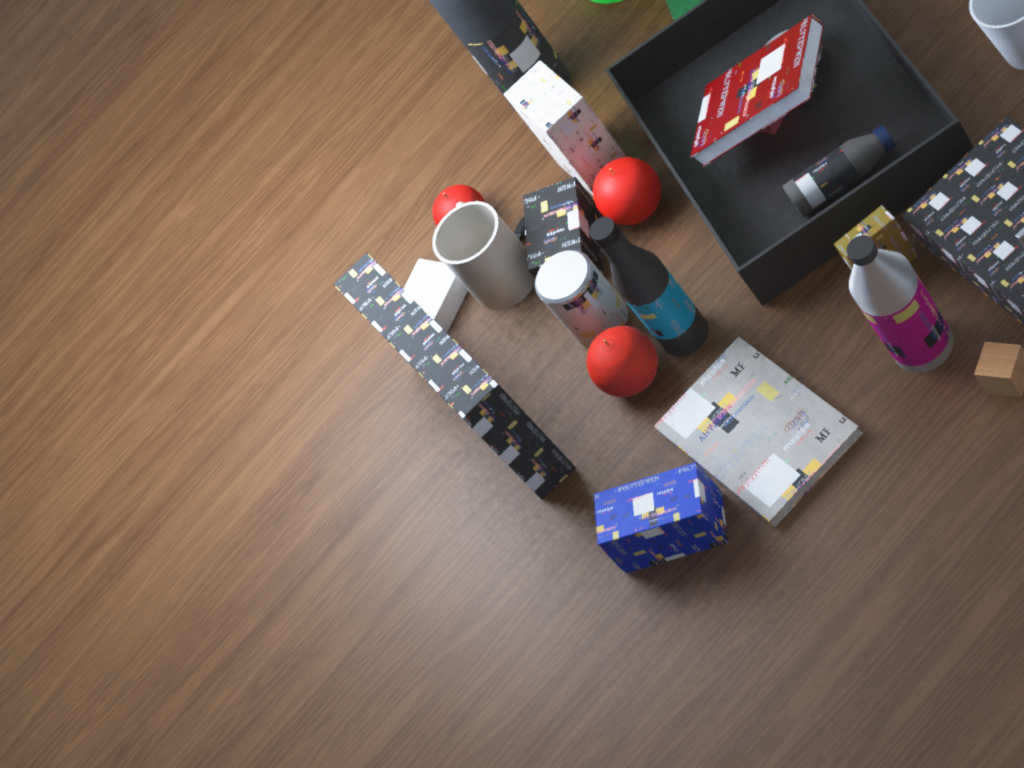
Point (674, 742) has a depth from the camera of 2.51 m.
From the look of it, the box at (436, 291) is 2.96 m from the camera.
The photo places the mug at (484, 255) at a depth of 2.86 m.
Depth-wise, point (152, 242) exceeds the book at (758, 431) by 0.67 m.
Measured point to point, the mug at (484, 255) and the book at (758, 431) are 0.43 m apart.
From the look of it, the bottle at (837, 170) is 2.75 m from the camera.
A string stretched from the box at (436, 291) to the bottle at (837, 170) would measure 0.53 m.
